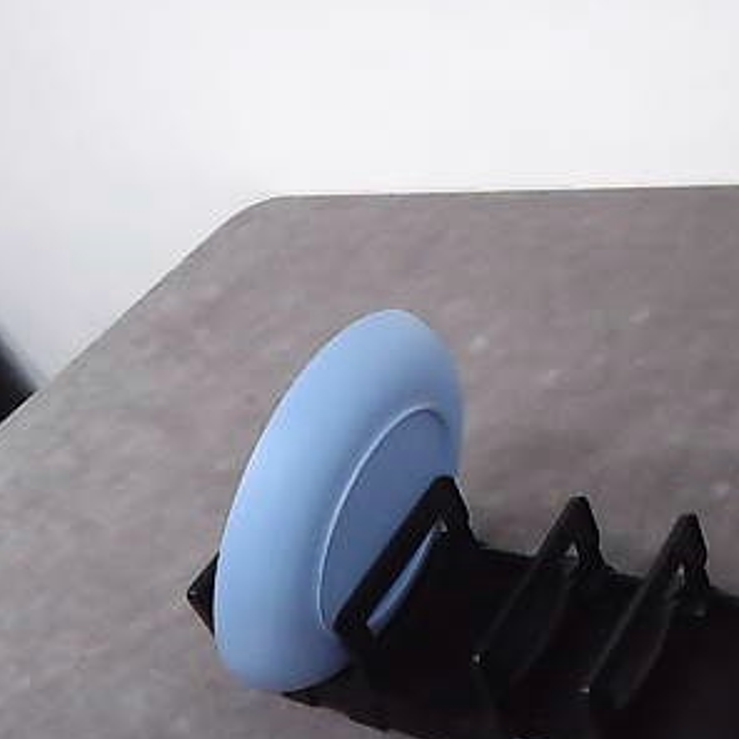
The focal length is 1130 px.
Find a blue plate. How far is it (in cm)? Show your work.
Pixel: (363, 430)
Edges: (231, 670), (430, 330)
Span in the image = √((430 − 231)² + (670 − 330)²) = 394 px
True span ≈ 18.5 cm
Depth = focal length × true span / span in the image = 1130 × 18.5 / 394 = 53.1 cm
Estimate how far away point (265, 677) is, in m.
0.534
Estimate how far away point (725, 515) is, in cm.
59.2
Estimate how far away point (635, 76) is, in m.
0.813
